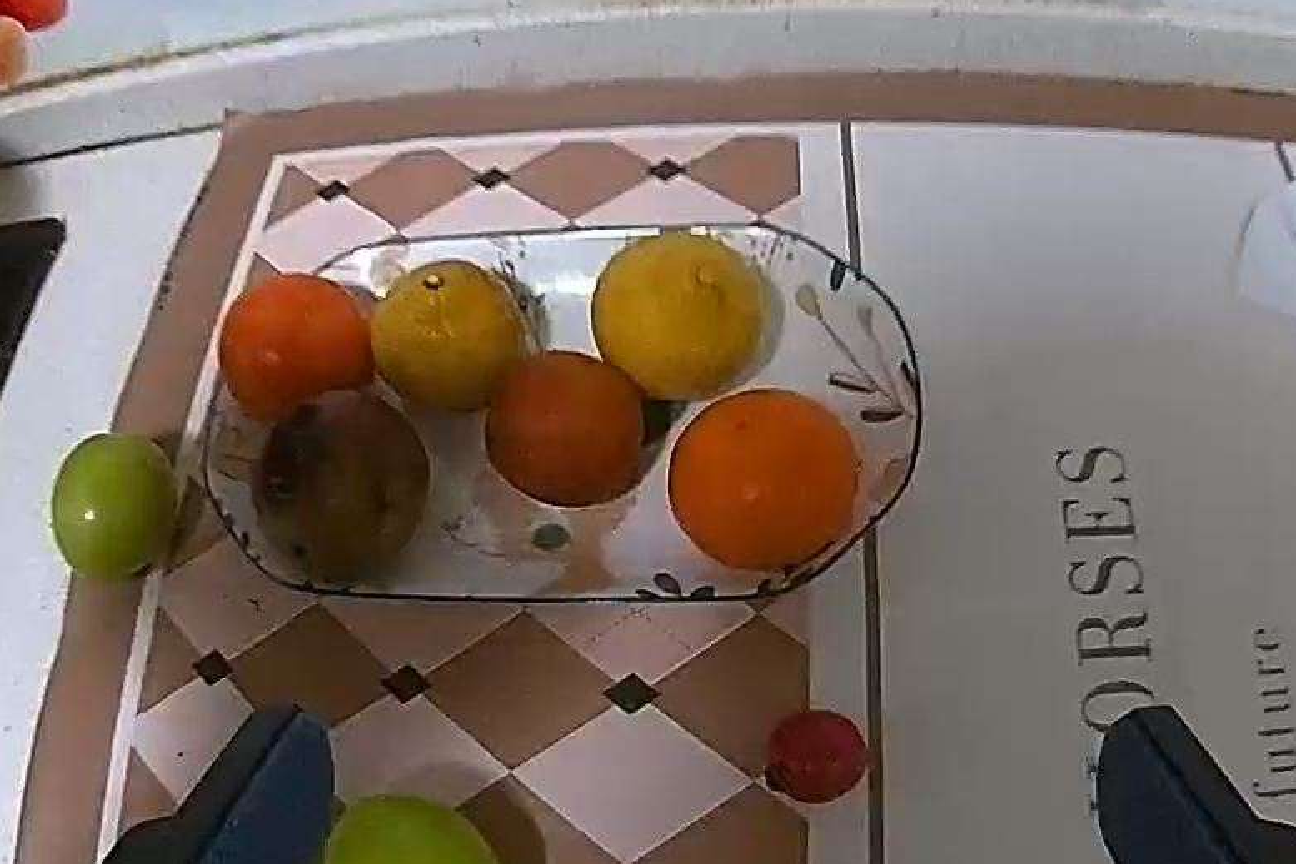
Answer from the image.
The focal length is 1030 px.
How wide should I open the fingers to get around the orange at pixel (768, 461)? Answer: 6.2 cm
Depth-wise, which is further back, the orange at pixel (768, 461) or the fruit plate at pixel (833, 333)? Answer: The fruit plate
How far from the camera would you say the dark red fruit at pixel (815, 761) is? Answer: 31.4 cm
